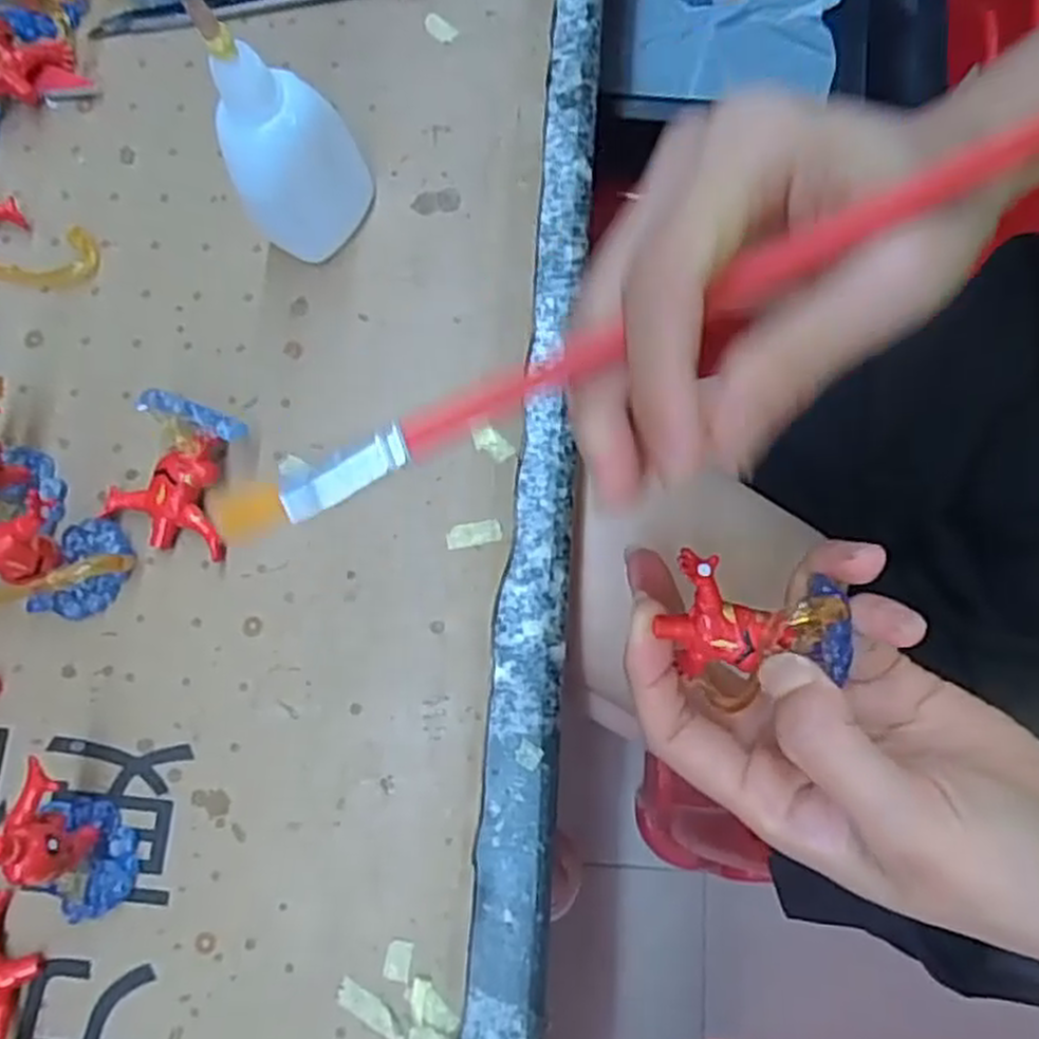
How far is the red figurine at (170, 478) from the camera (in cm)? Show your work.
Opposite edges: (206, 405), (158, 550)
Actual span: about 5.1 cm
Span in pixels = sqrt((206 - 158)^2 + (550 - 405)^2) = 153 px
Focal length: about 840 px
Distance from the camera = focal length * actual span / span in pixels = 840 * 5.1 / 153 = 28.0 cm
